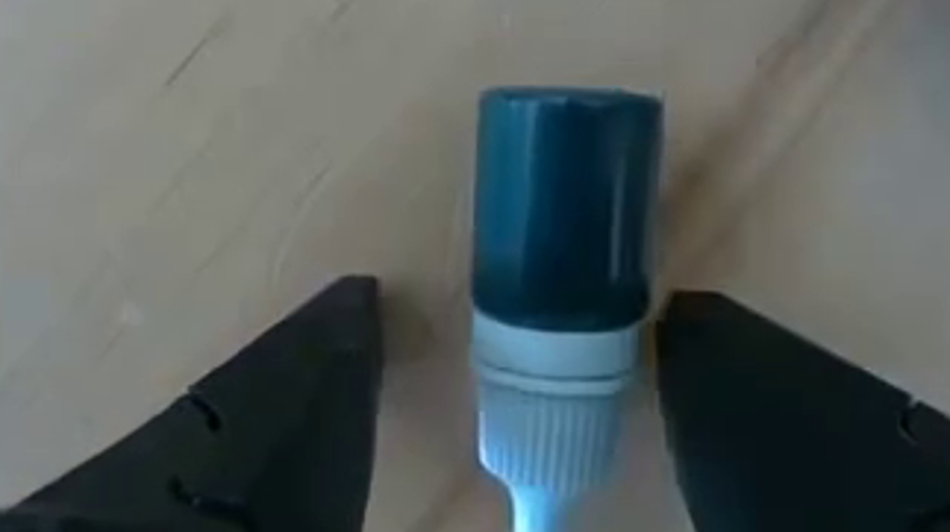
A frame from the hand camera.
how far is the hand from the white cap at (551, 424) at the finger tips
0.7 inches
